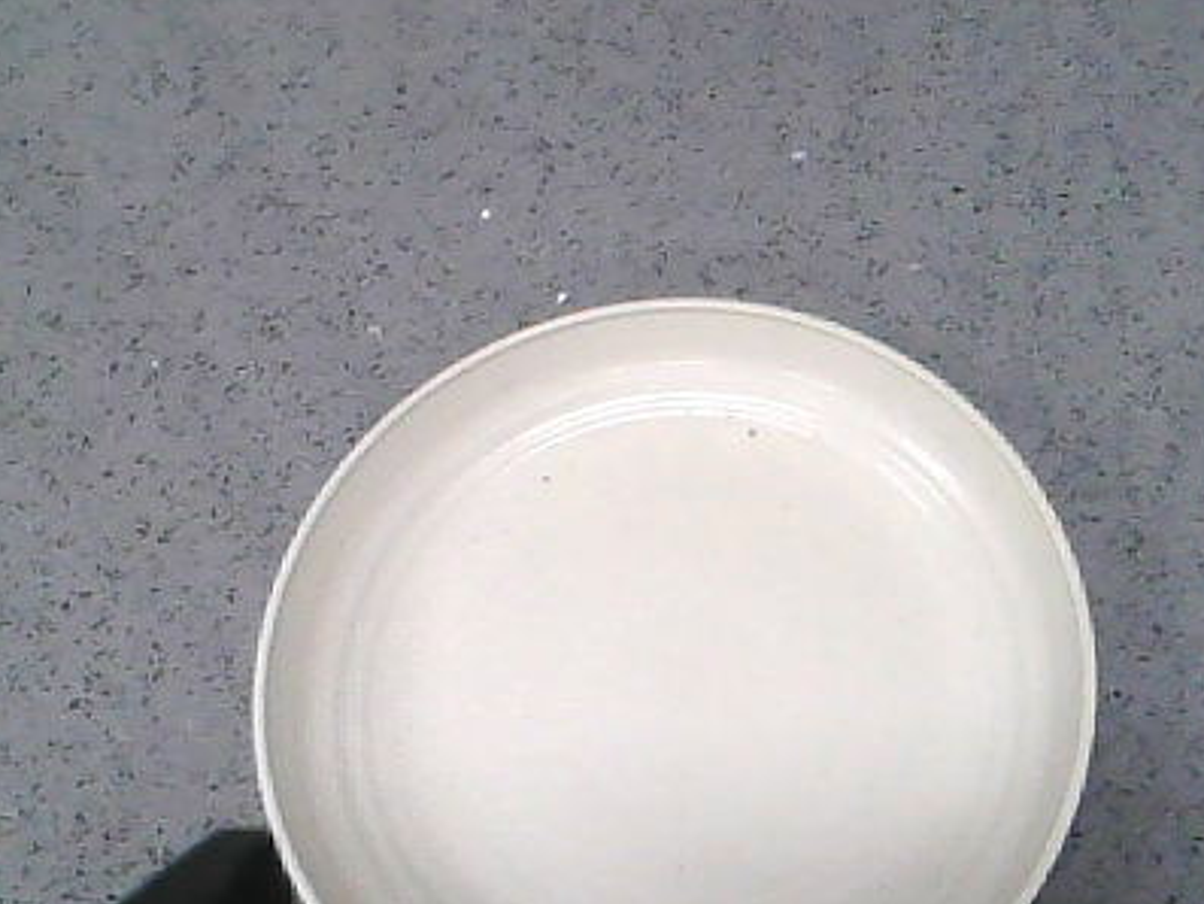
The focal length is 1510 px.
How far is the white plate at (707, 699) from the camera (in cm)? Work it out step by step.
Actual size: about 19.3 cm
Endpoints: (253, 699), (1096, 699)
Size in pixels = 1096 - 253 = 843 px
Distance = focal length * actual size / size in pixels = 1510 * 19.3 / 843 = 34.6 cm
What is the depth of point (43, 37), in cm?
47.5
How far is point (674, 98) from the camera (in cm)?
45.9
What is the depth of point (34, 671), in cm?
38.3
